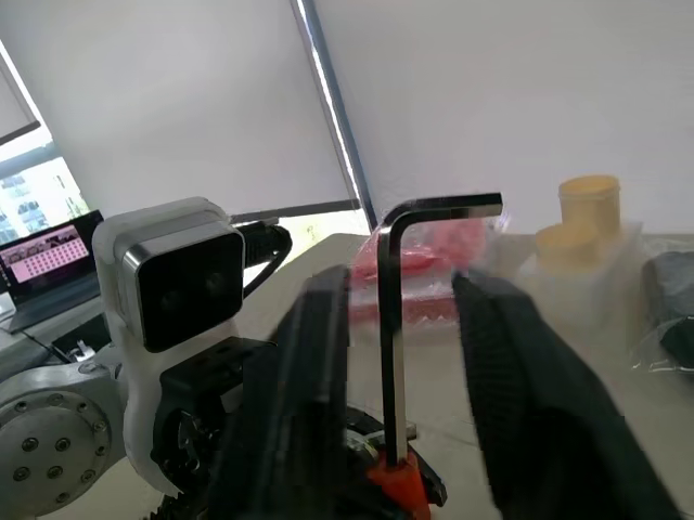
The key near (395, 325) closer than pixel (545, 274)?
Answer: Yes
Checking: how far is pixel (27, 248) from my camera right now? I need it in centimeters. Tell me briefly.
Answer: About 121.4 cm from the camera.
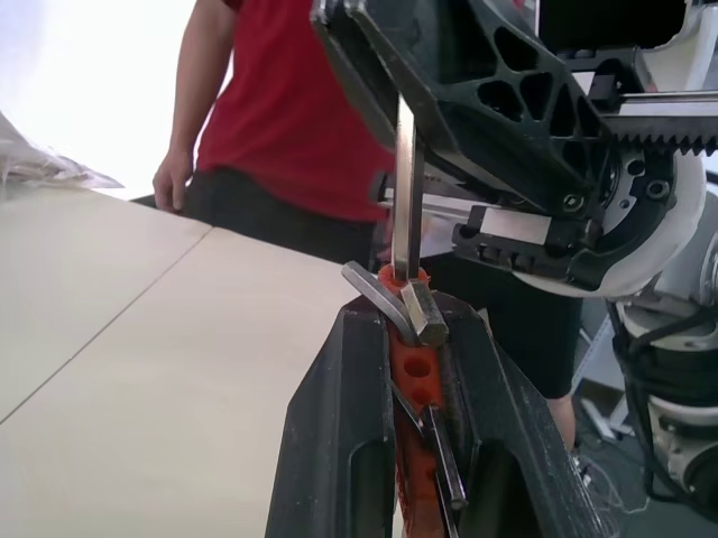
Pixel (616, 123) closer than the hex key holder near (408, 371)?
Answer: No
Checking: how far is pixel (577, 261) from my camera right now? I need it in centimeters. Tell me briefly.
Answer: About 10.4 cm from the camera.
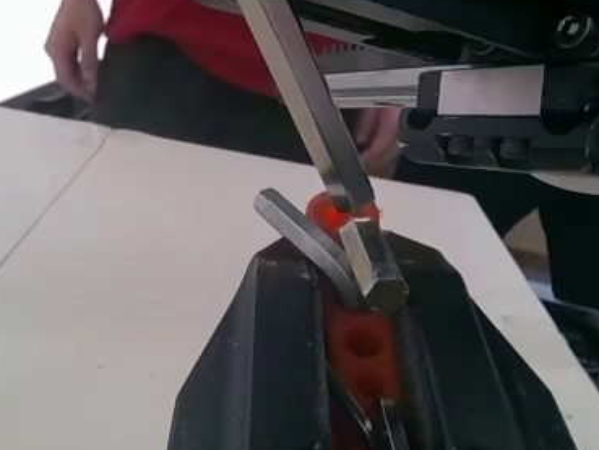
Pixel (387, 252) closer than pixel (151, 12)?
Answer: Yes
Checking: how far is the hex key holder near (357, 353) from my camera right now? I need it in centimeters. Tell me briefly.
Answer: About 7.7 cm from the camera.
